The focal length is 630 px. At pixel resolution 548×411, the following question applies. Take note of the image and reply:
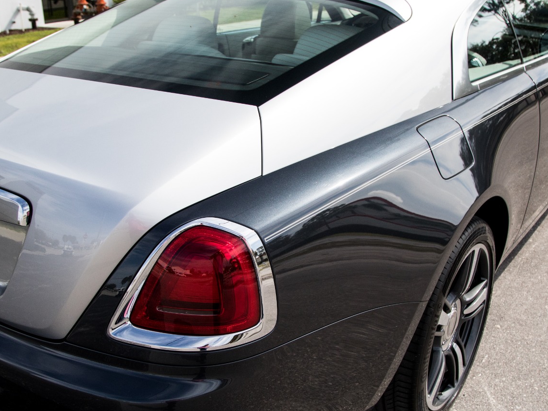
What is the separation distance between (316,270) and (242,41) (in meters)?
1.09

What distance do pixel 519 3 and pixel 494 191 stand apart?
1.16m

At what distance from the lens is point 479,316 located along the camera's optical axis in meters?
2.62

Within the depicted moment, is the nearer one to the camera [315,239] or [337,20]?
[315,239]

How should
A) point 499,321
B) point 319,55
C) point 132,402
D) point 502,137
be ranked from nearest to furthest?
point 132,402
point 319,55
point 502,137
point 499,321

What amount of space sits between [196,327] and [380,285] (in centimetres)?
58

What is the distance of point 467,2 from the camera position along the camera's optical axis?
2.52 metres

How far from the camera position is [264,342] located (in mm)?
1540

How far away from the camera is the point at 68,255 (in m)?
1.53

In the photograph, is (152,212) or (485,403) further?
(485,403)

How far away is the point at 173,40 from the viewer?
2.39m

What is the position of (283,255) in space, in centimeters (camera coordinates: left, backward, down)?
(-2, -155, 12)

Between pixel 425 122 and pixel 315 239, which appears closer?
pixel 315 239

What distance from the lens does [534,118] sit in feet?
9.05

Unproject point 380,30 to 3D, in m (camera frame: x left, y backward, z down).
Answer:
(-0.36, -2.16, -0.59)

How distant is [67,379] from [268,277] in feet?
1.84

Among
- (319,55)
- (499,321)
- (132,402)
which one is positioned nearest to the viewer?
(132,402)

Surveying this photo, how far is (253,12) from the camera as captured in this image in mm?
2466

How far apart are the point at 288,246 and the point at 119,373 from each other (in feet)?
1.69

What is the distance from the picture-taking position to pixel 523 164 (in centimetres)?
268

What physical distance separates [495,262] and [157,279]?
173 cm

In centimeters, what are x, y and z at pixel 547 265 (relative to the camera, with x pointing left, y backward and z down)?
(-160, -369, 35)

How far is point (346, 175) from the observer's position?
177cm
